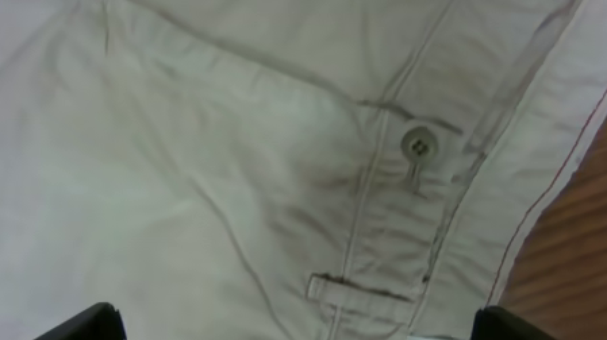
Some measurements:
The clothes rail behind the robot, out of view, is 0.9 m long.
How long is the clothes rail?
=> 0.9 m
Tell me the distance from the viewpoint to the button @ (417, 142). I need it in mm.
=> 225 millimetres.
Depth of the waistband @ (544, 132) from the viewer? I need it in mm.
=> 215 millimetres.
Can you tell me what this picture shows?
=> A close view of a pale, wrinkled garment with a button and stitched seams lying on a brown wood-grained surface, with two dark gripper tips at the bottom edge.
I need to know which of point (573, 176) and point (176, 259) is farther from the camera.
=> Point (176, 259).
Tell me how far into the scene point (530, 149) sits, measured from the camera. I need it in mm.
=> 218 millimetres.
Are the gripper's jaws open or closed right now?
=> The gripper is open, with its two dark tips far apart.
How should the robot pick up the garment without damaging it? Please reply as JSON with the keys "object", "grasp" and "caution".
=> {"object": "pale garment", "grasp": "pinch a fold of the cloth gently and lift slowly", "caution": "avoid pulling on the button or snagging the stitching"}
